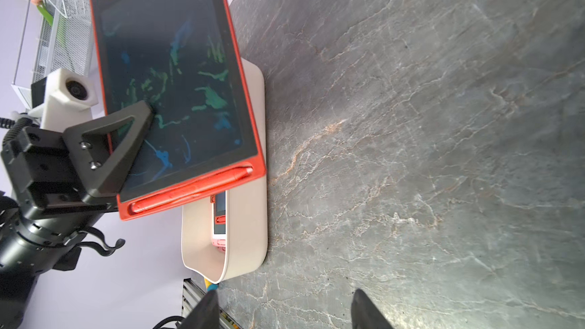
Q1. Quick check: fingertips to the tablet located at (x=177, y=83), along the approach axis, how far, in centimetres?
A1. 12.8 cm

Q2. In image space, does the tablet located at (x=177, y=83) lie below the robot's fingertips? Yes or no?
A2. No

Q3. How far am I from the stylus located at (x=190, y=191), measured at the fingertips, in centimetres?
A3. 11.2 cm

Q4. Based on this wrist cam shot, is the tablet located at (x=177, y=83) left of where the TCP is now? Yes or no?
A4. Yes

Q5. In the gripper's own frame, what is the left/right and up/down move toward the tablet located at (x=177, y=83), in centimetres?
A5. Left 8.7 cm; up 6.8 cm

